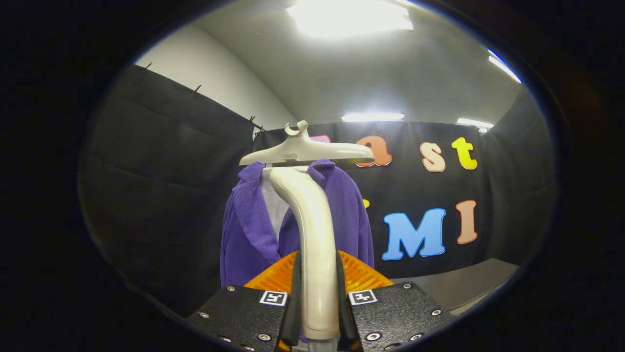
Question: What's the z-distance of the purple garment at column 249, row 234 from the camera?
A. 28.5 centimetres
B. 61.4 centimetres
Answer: A

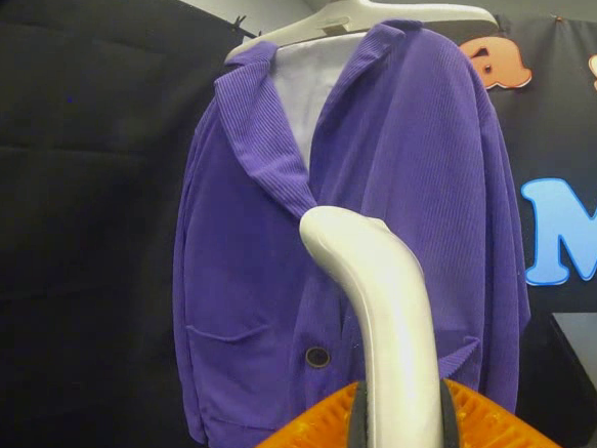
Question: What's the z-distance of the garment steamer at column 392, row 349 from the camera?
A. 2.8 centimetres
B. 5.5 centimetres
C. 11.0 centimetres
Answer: C

